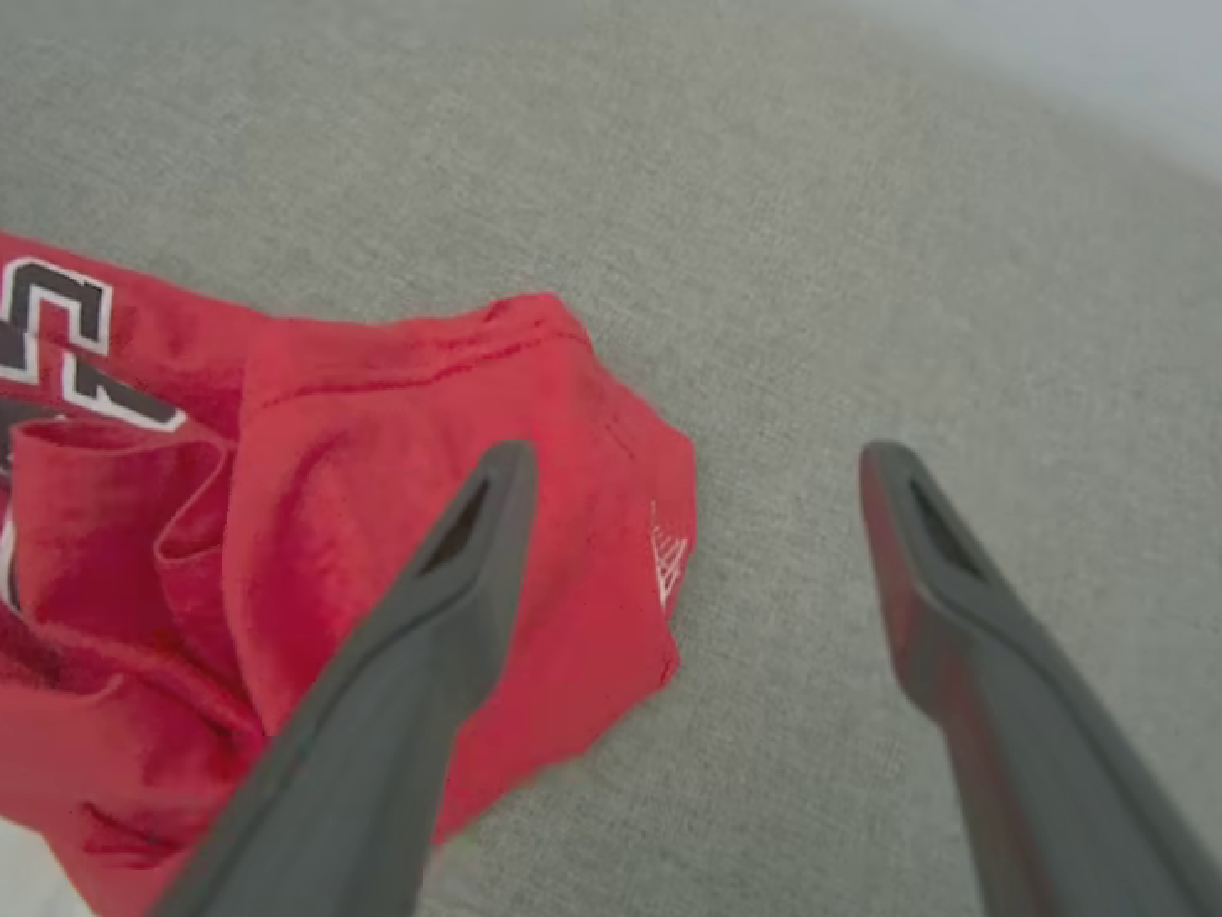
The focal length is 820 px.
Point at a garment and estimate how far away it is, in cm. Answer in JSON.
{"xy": [46, 491], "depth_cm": 14.3}
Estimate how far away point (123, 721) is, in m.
0.143
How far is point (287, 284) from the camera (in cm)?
23.8
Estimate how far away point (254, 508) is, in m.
0.156
